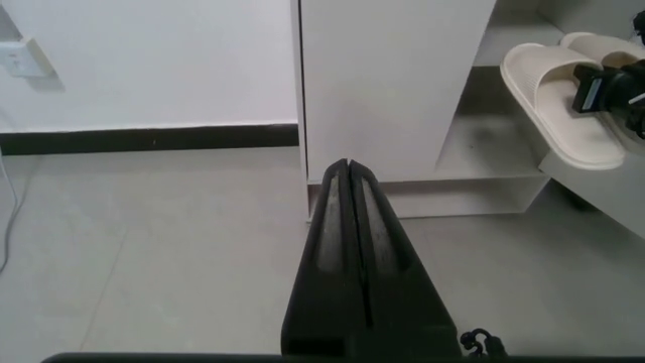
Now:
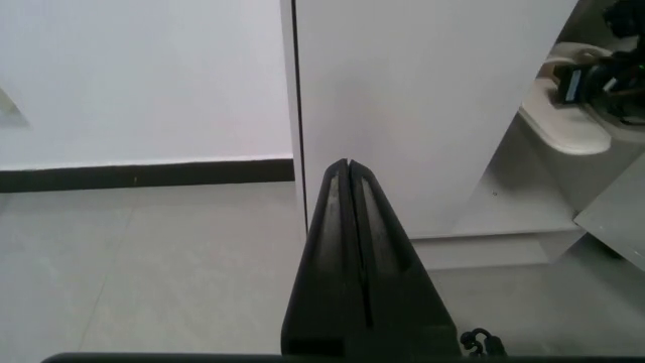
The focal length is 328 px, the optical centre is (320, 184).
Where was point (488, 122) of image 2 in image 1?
[452, 64]
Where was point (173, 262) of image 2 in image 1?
[190, 210]
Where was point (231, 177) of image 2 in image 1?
[239, 141]
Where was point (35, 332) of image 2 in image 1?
[72, 265]
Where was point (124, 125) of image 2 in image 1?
[147, 90]
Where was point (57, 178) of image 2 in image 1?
[85, 141]
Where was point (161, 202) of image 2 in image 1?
[177, 162]
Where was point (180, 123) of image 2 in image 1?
[197, 88]
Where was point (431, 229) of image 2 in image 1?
[413, 169]
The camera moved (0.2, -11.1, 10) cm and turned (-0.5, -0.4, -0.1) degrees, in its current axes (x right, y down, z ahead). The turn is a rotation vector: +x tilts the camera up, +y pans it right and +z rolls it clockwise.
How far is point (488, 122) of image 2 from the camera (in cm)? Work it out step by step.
In image 1: (452, 64)
Lens distortion: small
Without the rotation = (452, 64) rotated by (0.5, 0.4, 0.1) degrees = (455, 61)
Disparity in y = 61 − 122 = -61 px
Pixels from centre = 61 − 184 = -123 px
Depth = (focal length × move down − pixels from centre × move ahead) ÷ disparity = (328 × (-11.1) − (-123) × 10) ÷ (-61) = (-3640.8 − (-1230)) ÷ (-61) = -2410.8 ÷ (-61) = 39.5 cm
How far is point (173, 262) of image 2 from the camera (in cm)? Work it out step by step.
In image 1: (190, 210)
Lens distortion: small
Without the rotation = (190, 210) rotated by (0.5, 0.4, 0.1) degrees = (193, 207)
Disparity in y = 207 − 262 = -55 px
Pixels from centre = 207 − 184 = 23 px
Depth = (focal length × move down − pixels from centre × move ahead) ÷ disparity = (328 × (-11.1) − 23 × 10) ÷ (-55) = (-3640.8 − 230) ÷ (-55) = -3870.8 ÷ (-55) = 70.4 cm
